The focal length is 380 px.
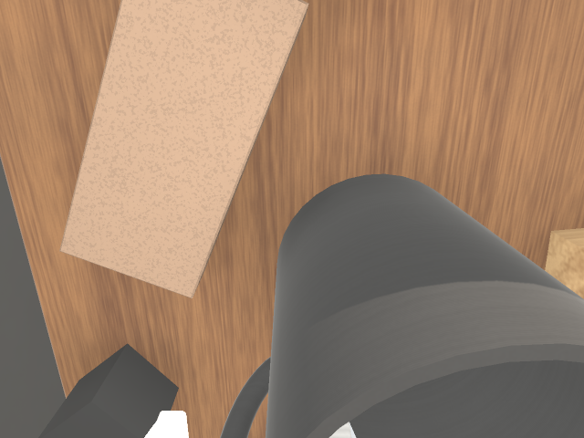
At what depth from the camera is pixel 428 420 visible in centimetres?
14.0

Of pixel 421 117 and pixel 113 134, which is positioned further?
pixel 421 117

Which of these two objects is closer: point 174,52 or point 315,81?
point 174,52

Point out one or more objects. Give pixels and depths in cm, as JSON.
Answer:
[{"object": "box", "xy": [175, 132], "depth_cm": 12.9}, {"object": "cube", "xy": [114, 400], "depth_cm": 16.1}, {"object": "mug", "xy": [411, 320], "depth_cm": 6.6}]

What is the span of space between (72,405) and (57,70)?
0.141m

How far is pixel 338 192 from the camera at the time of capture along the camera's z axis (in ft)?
0.479

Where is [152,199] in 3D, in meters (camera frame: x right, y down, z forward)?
(-0.051, -0.007, 0.137)

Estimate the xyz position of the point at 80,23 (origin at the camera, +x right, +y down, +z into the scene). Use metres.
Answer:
(-0.078, -0.072, 0.138)

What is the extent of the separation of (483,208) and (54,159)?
0.599ft

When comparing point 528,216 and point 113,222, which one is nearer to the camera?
point 113,222

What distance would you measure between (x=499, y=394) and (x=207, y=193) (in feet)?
0.409

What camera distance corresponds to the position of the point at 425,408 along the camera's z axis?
0.145 metres

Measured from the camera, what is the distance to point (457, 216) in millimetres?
113

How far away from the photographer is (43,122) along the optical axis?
0.150m

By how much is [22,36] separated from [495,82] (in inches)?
7.07

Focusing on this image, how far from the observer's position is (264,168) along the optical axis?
15.7 cm

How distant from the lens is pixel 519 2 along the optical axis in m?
0.136

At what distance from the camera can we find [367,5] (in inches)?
5.37
